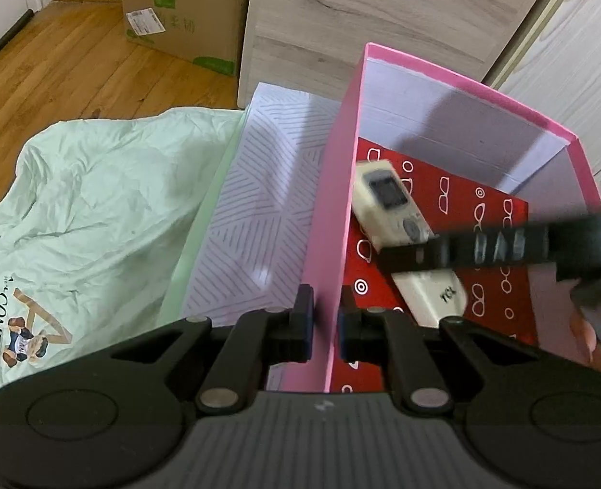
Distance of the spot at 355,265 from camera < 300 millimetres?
Yep.

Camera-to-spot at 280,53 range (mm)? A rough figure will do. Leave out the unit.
603

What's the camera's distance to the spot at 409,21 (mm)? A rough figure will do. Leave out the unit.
488

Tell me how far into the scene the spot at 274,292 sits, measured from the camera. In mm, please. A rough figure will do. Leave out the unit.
226

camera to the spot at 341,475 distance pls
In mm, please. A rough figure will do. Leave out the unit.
46

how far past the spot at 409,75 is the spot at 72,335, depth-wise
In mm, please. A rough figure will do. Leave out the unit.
250

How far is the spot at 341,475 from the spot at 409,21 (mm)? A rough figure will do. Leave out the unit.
619

